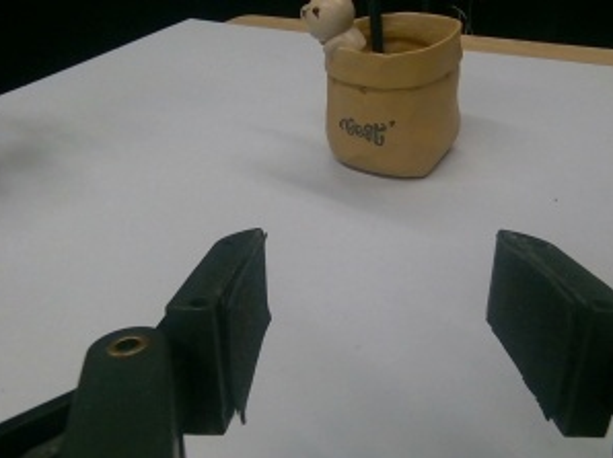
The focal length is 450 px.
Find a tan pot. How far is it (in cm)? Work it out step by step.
Pixel: (391, 87)
Edges: (328, 94), (455, 94)
Size in pixels = 455 − 328 = 127 px
Real size ≈ 7.3 cm
Depth = focal length × real size / size in pixels = 450 × 7.3 / 127 = 25.9 cm
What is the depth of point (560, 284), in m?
0.077
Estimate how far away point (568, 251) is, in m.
0.214
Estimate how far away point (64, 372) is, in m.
0.202
